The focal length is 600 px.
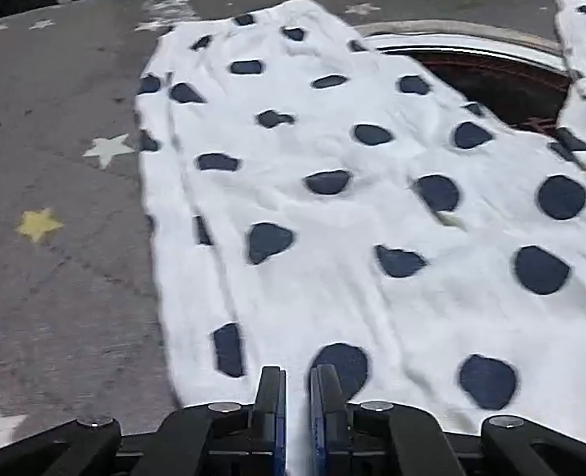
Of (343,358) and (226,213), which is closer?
(343,358)

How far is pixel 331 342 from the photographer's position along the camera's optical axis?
18.1cm

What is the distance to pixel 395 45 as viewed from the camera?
1.233ft

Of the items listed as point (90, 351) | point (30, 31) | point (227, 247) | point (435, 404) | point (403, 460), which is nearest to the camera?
point (403, 460)

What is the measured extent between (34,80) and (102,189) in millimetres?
154

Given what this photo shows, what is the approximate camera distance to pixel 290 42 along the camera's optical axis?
0.353 metres

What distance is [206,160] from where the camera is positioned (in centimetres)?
26.3

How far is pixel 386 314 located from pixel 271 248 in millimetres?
51

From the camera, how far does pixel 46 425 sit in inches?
6.62

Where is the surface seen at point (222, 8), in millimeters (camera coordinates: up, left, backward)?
(179, 55, -437)

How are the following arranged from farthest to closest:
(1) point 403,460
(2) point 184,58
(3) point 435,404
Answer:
(2) point 184,58
(3) point 435,404
(1) point 403,460

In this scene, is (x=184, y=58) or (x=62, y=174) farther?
(x=184, y=58)

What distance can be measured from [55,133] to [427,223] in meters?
0.205

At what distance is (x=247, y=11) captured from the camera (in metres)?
0.427

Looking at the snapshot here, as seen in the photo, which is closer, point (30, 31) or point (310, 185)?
point (310, 185)

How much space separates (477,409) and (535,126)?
0.193 meters

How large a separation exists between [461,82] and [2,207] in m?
0.262

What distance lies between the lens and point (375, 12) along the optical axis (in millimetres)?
416

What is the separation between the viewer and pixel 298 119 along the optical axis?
294 mm

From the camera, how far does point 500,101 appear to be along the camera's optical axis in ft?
1.042

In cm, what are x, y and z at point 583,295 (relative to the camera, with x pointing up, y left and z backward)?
(-2.0, -9.9, -18.5)

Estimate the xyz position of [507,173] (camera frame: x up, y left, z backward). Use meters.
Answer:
(0.027, -0.091, -0.239)
